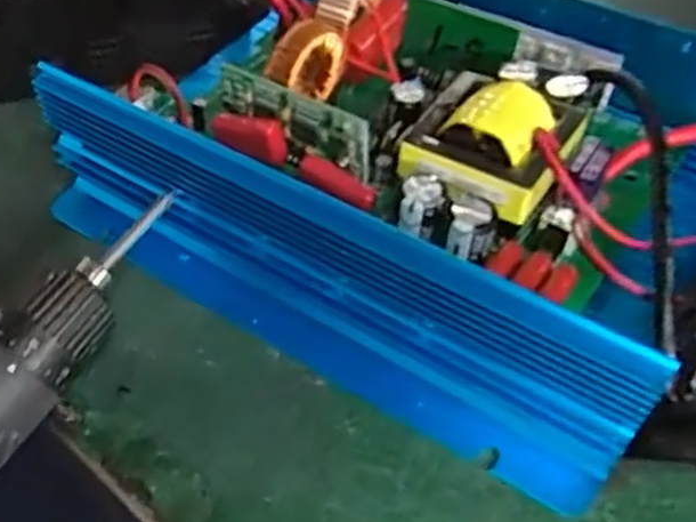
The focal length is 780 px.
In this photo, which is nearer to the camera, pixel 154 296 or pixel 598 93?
pixel 154 296

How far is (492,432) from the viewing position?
22.9 centimetres

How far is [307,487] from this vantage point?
219 millimetres

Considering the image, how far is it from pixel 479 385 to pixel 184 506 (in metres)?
0.092

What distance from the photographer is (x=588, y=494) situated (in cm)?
21.9

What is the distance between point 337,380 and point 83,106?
122 millimetres

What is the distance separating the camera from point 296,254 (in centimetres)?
23.9

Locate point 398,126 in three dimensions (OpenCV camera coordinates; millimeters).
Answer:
(16, -44, 269)

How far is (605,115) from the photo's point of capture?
303 mm

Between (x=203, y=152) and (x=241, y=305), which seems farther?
(x=241, y=305)

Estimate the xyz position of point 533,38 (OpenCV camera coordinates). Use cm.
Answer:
(6.6, -8.0, 30.2)

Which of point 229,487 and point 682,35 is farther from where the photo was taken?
point 682,35

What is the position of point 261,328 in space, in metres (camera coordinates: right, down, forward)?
(-0.029, 0.023, 0.257)

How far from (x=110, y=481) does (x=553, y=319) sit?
133mm

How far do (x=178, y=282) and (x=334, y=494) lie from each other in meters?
0.096

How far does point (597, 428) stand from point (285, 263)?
0.102m

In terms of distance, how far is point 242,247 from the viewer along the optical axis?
0.836ft

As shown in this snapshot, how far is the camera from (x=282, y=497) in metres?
0.217

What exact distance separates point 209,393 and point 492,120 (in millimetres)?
122

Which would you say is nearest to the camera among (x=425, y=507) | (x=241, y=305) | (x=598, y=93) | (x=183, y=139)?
(x=425, y=507)

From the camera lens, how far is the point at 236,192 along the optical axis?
0.768 feet

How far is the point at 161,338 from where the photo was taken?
25.2cm

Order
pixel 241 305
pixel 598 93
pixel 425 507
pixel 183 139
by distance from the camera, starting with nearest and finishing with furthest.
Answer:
pixel 425 507
pixel 183 139
pixel 241 305
pixel 598 93
